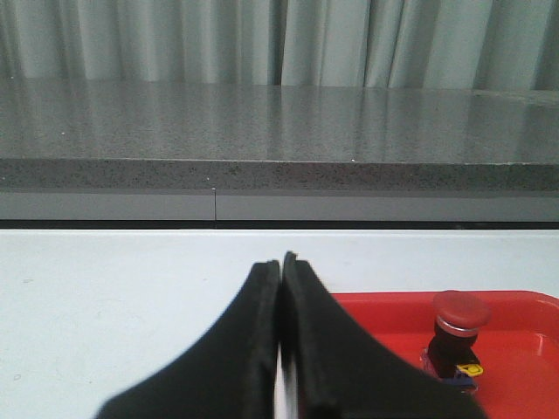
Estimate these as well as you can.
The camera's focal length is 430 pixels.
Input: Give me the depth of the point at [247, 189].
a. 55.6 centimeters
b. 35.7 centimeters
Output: a
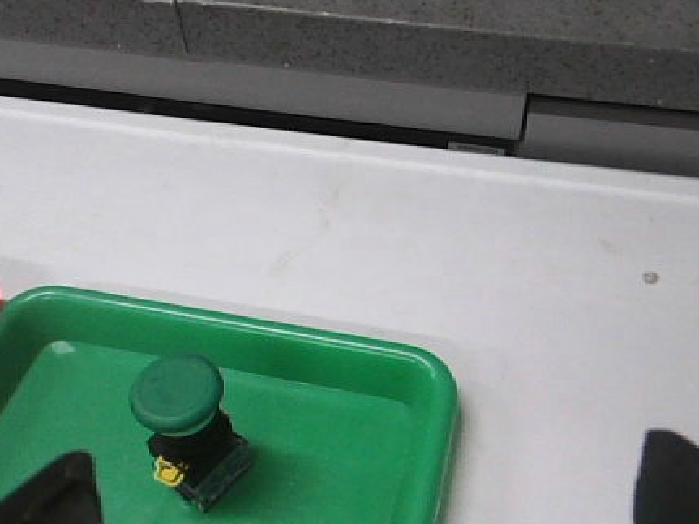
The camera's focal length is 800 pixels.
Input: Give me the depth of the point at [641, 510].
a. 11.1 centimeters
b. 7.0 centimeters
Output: a
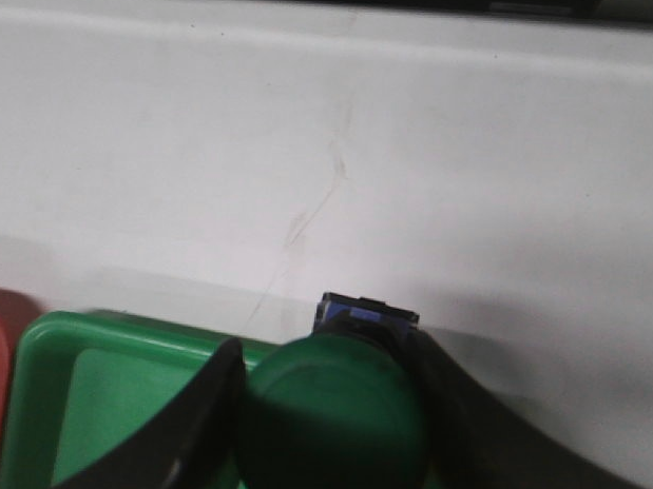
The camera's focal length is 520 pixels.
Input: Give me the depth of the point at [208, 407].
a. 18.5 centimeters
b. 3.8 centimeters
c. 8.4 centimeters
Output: c
